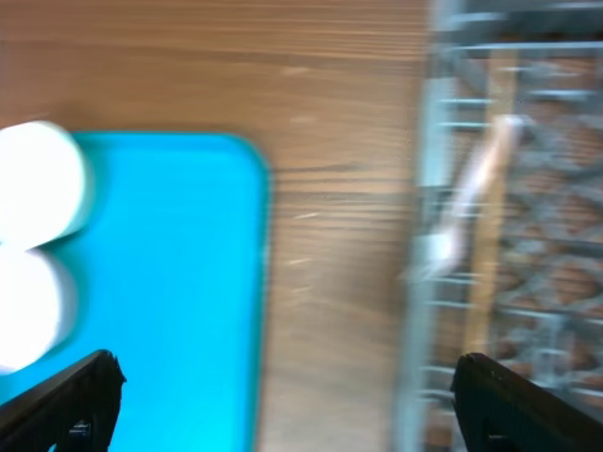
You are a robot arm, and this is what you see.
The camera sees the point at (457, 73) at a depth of 0.337 m.
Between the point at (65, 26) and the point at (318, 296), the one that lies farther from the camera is the point at (65, 26).
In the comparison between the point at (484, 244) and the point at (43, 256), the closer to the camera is the point at (484, 244).
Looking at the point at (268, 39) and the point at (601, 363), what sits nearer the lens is the point at (601, 363).
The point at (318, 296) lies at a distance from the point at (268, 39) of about 0.241 m.
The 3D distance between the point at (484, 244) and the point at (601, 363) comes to 0.119 m.
